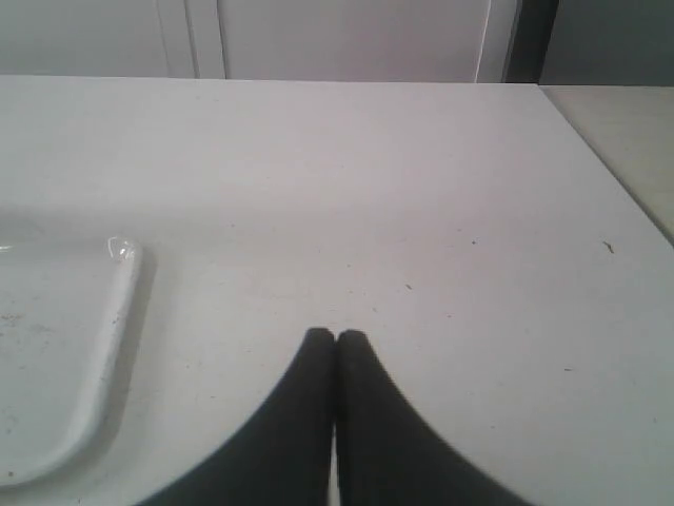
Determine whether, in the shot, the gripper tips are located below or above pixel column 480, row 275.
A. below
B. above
A. below
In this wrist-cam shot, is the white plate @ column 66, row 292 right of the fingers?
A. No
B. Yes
A. No
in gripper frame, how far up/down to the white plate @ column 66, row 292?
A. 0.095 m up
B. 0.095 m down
B. 0.095 m down
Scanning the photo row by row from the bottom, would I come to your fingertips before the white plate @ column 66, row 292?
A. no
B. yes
B. yes
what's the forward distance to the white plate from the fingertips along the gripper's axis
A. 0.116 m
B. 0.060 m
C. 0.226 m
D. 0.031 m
C. 0.226 m
